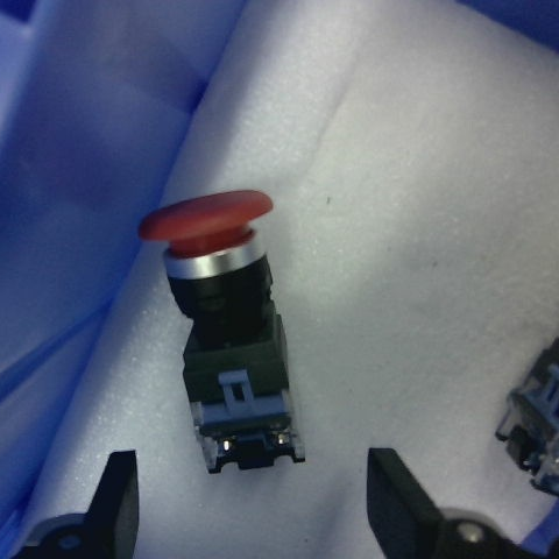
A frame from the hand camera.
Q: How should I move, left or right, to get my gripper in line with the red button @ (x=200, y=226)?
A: Confirmed: left.
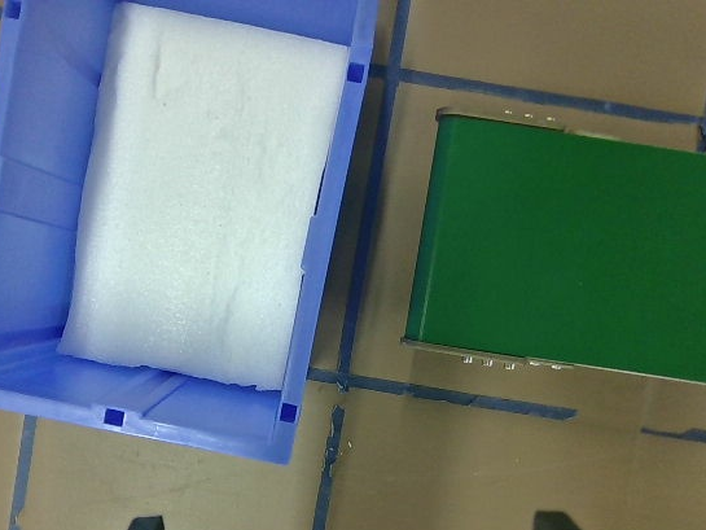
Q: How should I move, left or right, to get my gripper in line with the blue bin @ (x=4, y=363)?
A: Confirmed: left.
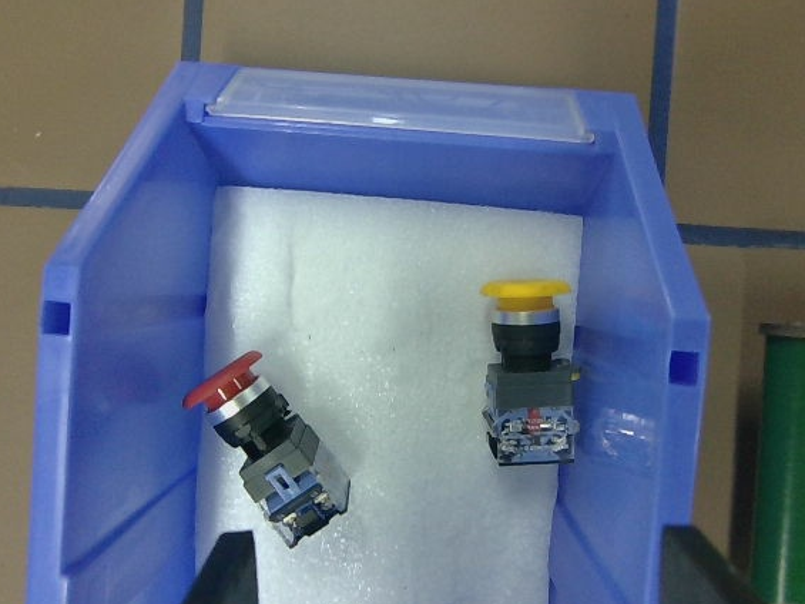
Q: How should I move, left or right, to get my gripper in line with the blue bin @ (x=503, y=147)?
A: Confirmed: right.
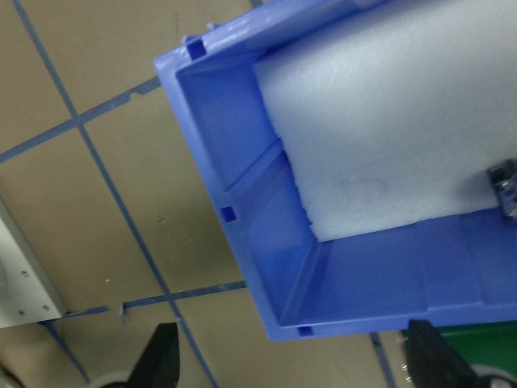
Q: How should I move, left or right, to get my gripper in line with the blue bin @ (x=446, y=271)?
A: Confirmed: right.
